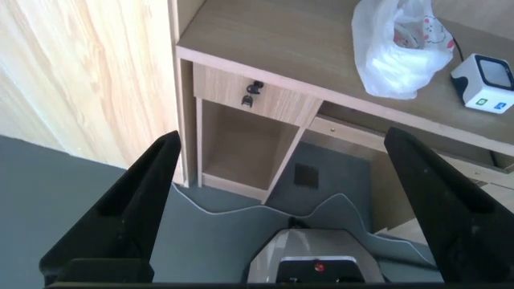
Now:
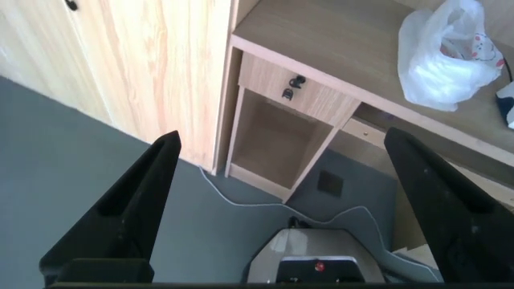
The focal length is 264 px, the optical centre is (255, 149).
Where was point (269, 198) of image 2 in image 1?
[247, 202]
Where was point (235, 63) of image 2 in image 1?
[187, 75]
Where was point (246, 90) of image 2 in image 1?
[204, 101]
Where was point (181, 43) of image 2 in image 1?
[122, 60]
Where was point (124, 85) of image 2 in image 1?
[69, 110]
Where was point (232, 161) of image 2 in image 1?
[203, 171]
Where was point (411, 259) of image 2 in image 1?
[392, 237]
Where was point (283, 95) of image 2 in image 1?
[243, 102]
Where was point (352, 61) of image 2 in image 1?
[309, 58]
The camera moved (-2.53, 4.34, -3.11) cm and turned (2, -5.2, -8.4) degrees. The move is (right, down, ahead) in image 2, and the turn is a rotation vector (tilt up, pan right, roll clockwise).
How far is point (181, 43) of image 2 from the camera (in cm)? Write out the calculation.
Same point in image 1: (122, 60)
Lens distortion: small
Corrected for the turn = (122, 60) rotated by (-2, 5.2, 8.4) degrees = (165, 57)
Shift in x = 165 - 181 = -16 px
Pixels from centre = 165 - 255 = -90 px
Depth = (focal length * move right - pixels from centre * move ahead) / shift = (264 * (-2.53) - (-90) * (-3.11)) / (-16) = (-667.92 - 279.9) / (-16) = -947.82 / (-16) = 59.2 cm
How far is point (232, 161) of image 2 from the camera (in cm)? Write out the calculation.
Same point in image 1: (203, 171)
Lens distortion: small
Corrected for the turn = (203, 171) rotated by (-2, 5.2, 8.4) degrees = (224, 174)
Shift in y = 174 - 161 = 13 px
Pixels from centre = 174 - 149 = 25 px
Depth = (focal length * move down - pixels from centre * move ahead) / shift = (264 * 4.34 - 25 * (-3.11)) / 13 = (1145.76 - (-77.75)) / 13 = 1223.51 / 13 = 94.1 cm
